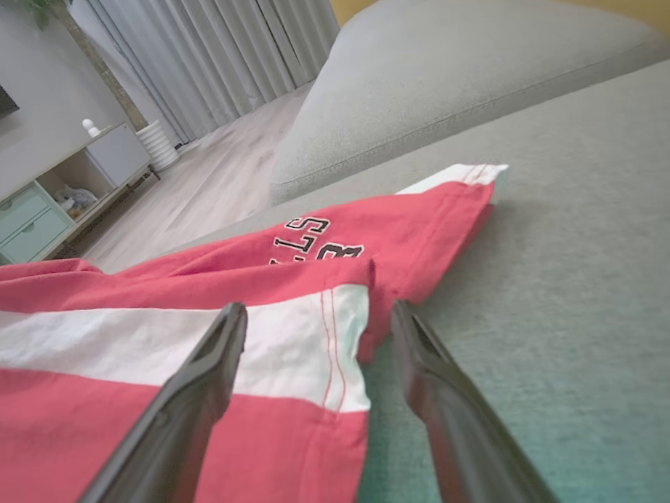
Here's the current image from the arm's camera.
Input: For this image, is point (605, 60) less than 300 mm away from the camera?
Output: nope
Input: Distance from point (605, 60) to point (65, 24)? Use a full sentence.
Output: The direct distance between point (65, 24) and point (605, 60) works out to 3513 mm.
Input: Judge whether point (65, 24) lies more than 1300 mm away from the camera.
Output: yep
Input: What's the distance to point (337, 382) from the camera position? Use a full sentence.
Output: The depth of point (337, 382) is 124 mm.
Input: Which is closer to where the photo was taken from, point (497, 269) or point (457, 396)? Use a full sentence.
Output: In the depth comparison of point (497, 269) and point (457, 396), the closer one is point (457, 396).
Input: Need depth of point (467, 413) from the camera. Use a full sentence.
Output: The camera is separated from point (467, 413) by 70 mm.
